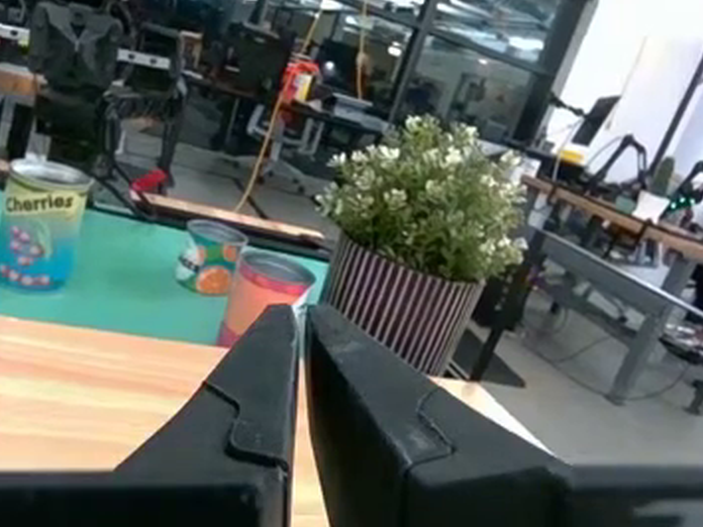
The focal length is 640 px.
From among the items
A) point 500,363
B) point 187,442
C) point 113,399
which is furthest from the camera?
point 500,363

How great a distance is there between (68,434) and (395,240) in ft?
1.008

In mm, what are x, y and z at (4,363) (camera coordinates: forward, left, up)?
(333, 190, -56)

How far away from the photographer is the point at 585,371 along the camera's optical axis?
357.7cm

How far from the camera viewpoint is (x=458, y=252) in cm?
52.9

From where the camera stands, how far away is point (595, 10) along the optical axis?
5.076m

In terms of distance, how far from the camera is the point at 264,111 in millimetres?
4609

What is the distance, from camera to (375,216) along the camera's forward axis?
540 millimetres

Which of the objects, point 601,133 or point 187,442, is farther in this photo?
point 601,133

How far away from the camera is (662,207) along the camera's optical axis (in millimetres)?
3672

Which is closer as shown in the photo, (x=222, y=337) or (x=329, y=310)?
(x=329, y=310)

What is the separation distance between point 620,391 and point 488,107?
8.570 ft

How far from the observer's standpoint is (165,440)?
6.3cm

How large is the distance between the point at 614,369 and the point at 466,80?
2.535 m

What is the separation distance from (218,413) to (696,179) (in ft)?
13.837

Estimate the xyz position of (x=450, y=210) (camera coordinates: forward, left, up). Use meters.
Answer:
(0.518, -0.075, 0.041)

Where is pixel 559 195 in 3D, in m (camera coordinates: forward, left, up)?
(3.774, -1.131, 0.383)

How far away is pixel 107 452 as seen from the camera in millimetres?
298

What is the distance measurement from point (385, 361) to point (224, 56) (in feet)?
15.838

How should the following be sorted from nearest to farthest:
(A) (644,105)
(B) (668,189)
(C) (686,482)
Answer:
(C) (686,482) → (B) (668,189) → (A) (644,105)

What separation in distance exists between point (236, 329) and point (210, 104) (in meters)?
4.500

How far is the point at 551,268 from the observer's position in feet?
13.437

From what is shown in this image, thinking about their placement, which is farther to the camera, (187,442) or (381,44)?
(381,44)
